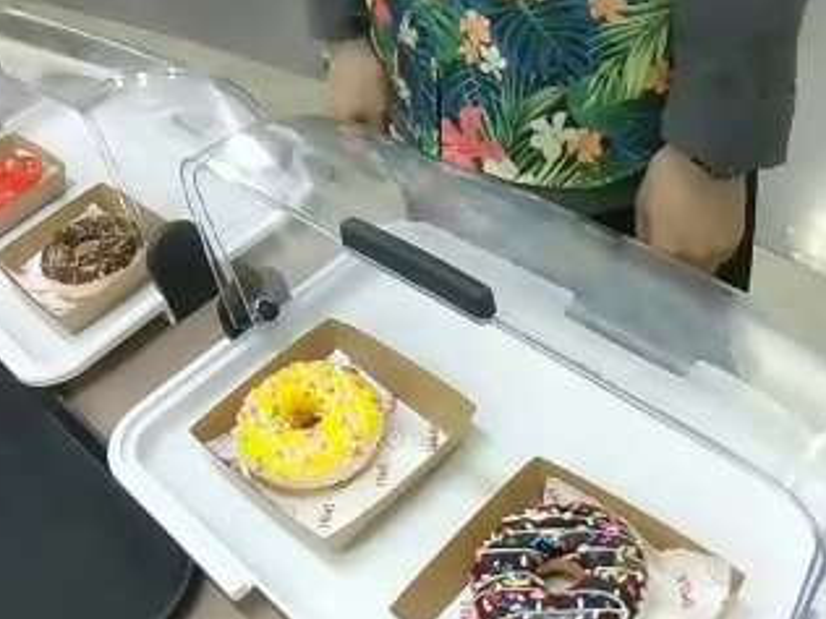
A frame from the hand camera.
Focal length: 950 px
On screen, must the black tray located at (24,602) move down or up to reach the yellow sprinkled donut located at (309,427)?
up

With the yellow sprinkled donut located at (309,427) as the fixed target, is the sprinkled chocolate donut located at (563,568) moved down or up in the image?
up

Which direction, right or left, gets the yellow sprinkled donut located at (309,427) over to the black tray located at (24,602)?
left

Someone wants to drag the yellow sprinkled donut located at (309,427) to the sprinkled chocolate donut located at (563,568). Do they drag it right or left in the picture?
right

